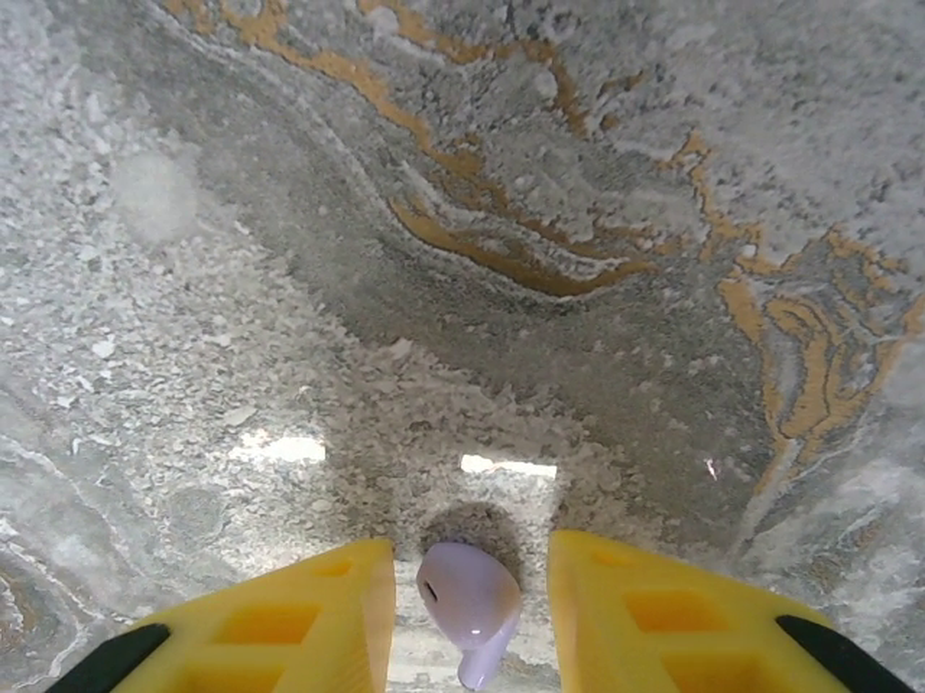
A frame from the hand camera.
Prompt: Distance of the lilac earbud near (467,592) from the lens?
Response: ~8.9 centimeters.

